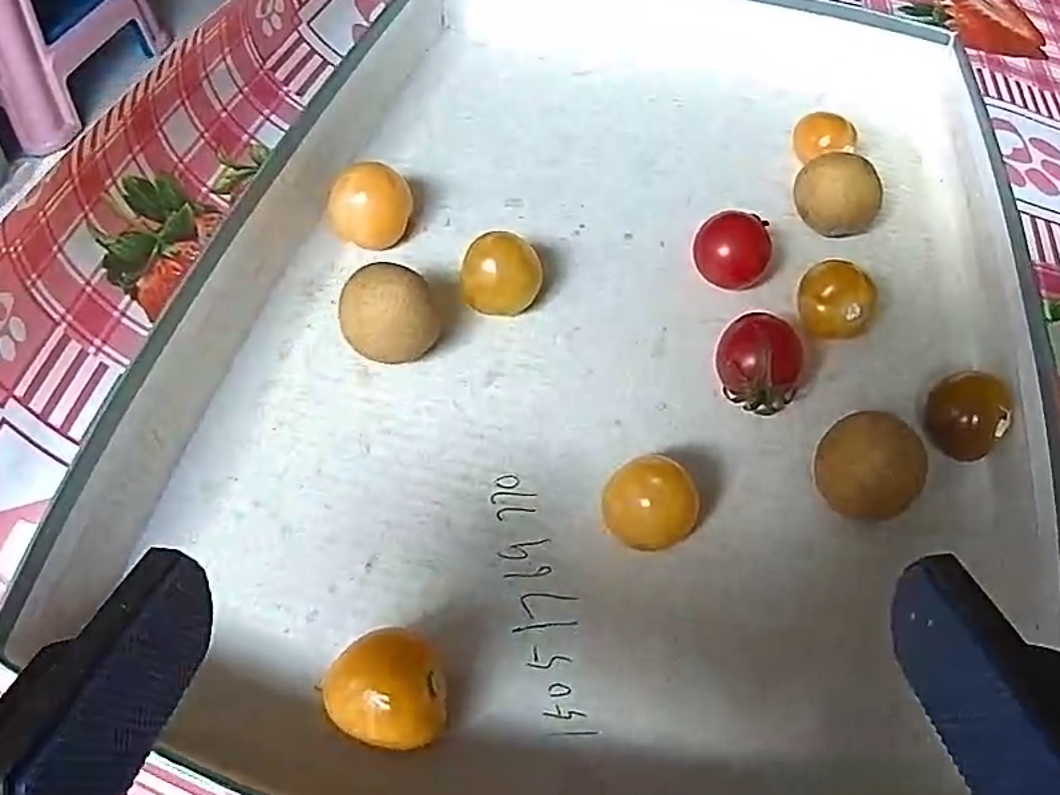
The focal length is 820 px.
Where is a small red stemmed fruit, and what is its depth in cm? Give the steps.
Pixel: (756, 355)
Edge pixels: (760, 313), (760, 414)
Apparent size = 414 - 313 = 101 px
Physical size ≈ 2.4 cm
Depth = focal length * physical size / apparent size = 820 * 2.4 / 101 = 19.5 cm
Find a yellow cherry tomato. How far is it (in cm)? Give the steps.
Pixel: (645, 505)
Edge pixels: (604, 526), (693, 481)
Apparent size = sqrt((693 - 604)^2 + (526 - 481)^2) = 100 px
Physical size ≈ 2.1 cm
Depth = focal length * physical size / apparent size = 820 * 2.1 / 100 = 17.2 cm
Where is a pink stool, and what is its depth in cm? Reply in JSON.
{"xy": [24, 68], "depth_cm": 109.6}
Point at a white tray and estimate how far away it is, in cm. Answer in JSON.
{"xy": [764, 763], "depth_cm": 14.5}
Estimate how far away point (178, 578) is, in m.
0.091
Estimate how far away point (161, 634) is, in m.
0.086
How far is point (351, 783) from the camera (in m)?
0.141
